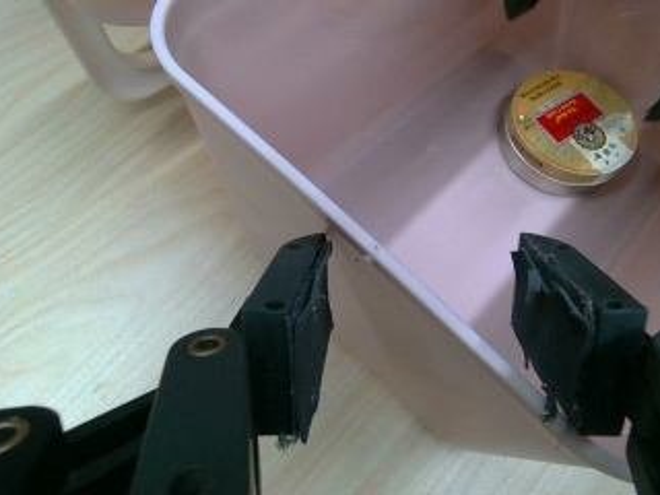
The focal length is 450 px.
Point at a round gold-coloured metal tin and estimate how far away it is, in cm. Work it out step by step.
Pixel: (570, 139)
Edges: (520, 86), (610, 176)
Size in the image = sqrt((610 - 520)^2 + (176 - 86)^2) = 127 px
Real size: about 6.8 cm
Distance = focal length * real size / size in the image = 450 * 6.8 / 127 = 24.1 cm
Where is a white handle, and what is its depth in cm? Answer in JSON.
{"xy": [128, 77], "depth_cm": 21.7}
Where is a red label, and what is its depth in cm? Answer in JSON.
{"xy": [576, 112], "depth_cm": 23.8}
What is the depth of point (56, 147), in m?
0.229
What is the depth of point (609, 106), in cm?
24.1
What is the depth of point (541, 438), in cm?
8.9
